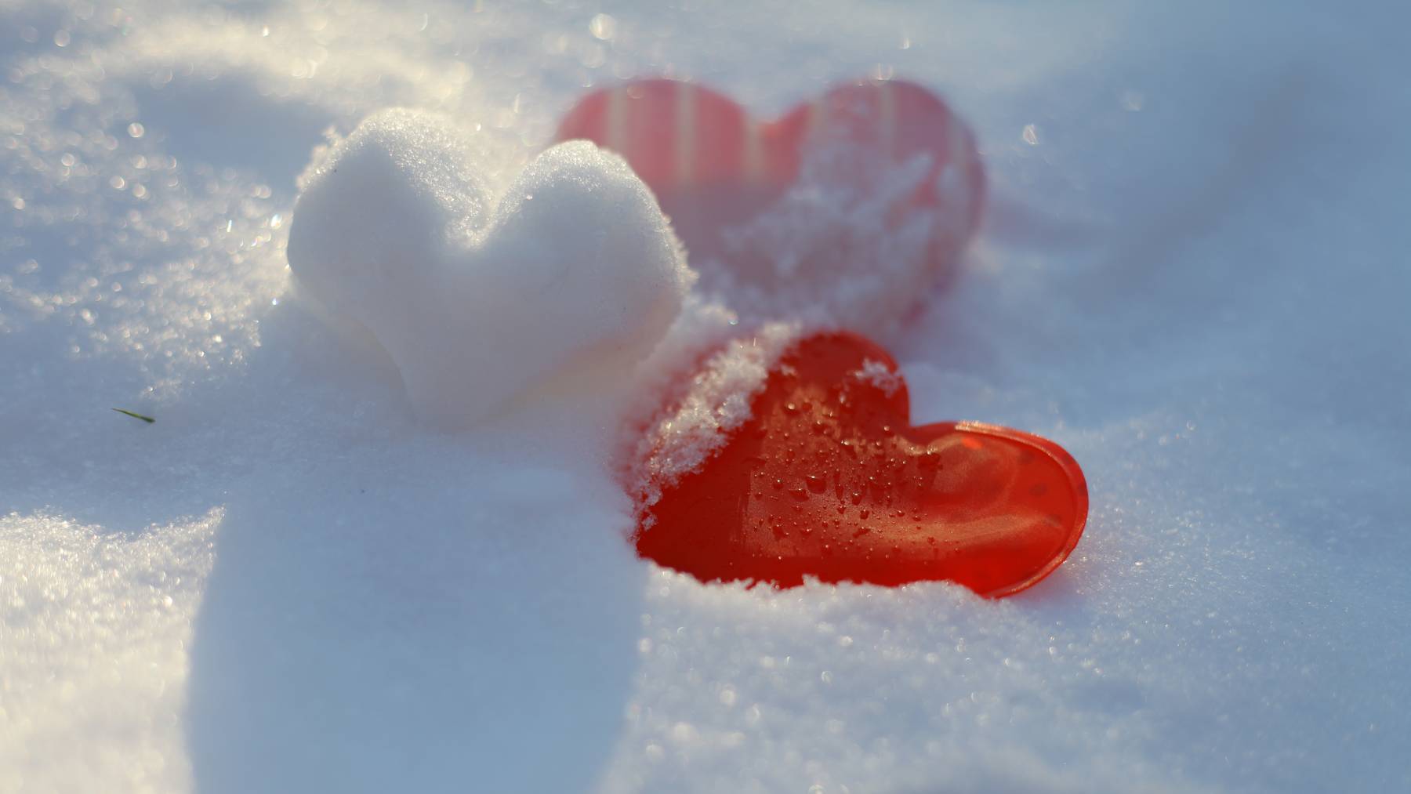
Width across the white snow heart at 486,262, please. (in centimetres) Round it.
8 centimetres
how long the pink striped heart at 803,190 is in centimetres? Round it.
10 centimetres
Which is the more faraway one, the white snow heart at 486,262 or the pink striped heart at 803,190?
The pink striped heart
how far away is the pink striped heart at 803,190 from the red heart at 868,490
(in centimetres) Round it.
8 centimetres
